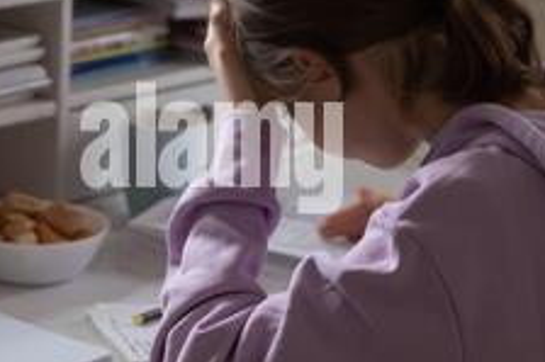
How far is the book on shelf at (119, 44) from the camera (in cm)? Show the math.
Edges: (71, 53), (166, 37)
Real span ≈ 11.5 cm
Span in the image = sqrt((166 - 71)^2 + (53 - 37)^2) = 96 px
Focal length ≈ 1810 px
Distance from the camera = focal length * real span / span in the image = 1810 * 11.5 / 96 = 216.8 cm
